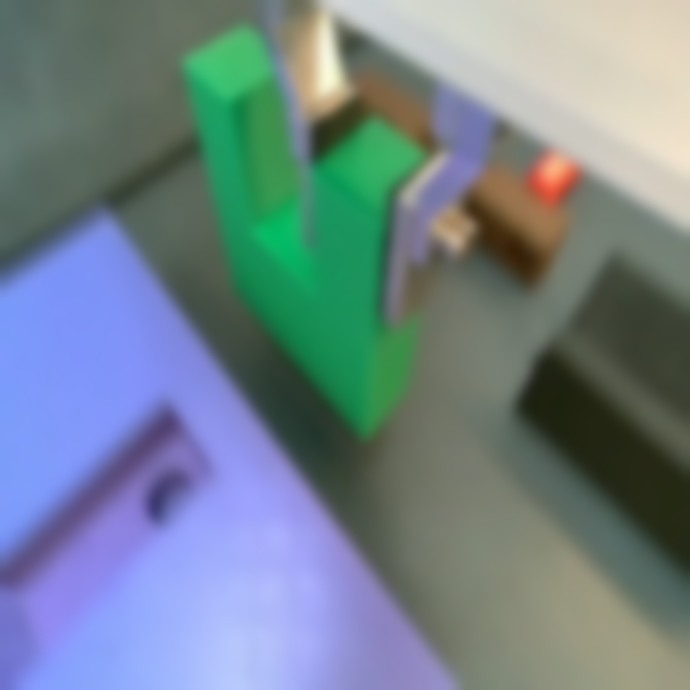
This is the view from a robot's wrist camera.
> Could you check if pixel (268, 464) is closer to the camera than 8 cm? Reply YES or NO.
NO
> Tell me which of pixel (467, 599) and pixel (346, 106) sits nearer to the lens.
Pixel (346, 106)
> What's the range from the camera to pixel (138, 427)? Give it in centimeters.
17 cm
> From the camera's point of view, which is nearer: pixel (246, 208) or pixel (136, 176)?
Pixel (246, 208)
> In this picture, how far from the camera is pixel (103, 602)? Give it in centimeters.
14 cm
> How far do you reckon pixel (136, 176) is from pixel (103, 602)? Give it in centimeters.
24 cm
